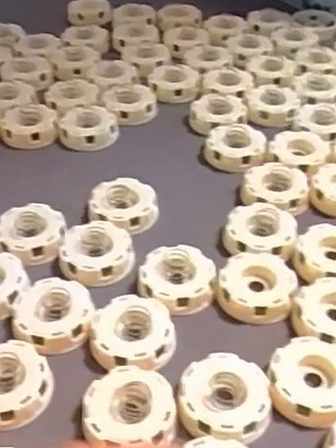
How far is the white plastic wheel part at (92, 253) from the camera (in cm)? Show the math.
Edge pixels: (57, 255), (135, 255)
Physical size ≈ 7.1 cm
Size in pixels = 135 − 57 = 78 px
Focal length ≈ 620 px
Distance = focal length × physical size ÷ size in pixels = 620 × 7.1 ÷ 78 = 56.4 cm
